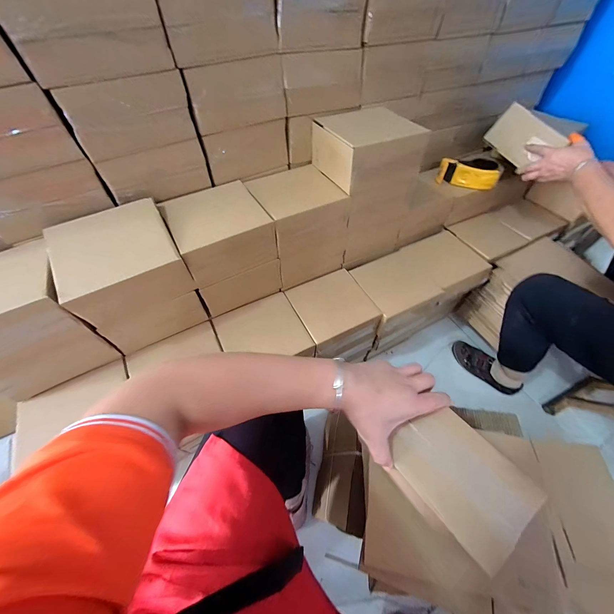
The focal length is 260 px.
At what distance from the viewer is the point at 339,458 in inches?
24.29

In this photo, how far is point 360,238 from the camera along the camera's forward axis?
29.03 inches

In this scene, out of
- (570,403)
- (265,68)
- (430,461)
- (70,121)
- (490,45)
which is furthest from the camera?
(570,403)

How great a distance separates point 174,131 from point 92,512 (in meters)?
0.610

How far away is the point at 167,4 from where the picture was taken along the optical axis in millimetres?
406

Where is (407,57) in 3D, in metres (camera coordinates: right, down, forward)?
(0.237, -0.591, 0.624)

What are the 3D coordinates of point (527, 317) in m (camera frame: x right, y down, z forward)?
(0.526, 0.026, 0.629)

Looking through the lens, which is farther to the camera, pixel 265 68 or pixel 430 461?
pixel 265 68

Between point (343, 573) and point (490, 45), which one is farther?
point (490, 45)

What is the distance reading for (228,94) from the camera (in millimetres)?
530

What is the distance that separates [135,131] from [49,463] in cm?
55.4

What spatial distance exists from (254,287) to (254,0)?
0.546 metres

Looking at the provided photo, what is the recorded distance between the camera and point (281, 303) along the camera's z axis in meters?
0.703

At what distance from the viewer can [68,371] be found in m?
0.569

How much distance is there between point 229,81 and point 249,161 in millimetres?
154

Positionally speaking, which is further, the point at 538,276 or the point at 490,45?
the point at 490,45

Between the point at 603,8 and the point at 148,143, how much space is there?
136.1cm

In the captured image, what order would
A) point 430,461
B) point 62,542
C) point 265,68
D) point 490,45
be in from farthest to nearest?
point 490,45
point 265,68
point 430,461
point 62,542

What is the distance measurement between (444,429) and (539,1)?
1.076 metres

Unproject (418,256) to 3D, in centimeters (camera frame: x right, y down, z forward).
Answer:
(34.9, -15.9, 82.6)

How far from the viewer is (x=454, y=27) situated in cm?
62.9

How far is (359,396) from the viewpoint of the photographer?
12.00 inches

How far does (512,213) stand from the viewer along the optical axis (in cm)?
96.5
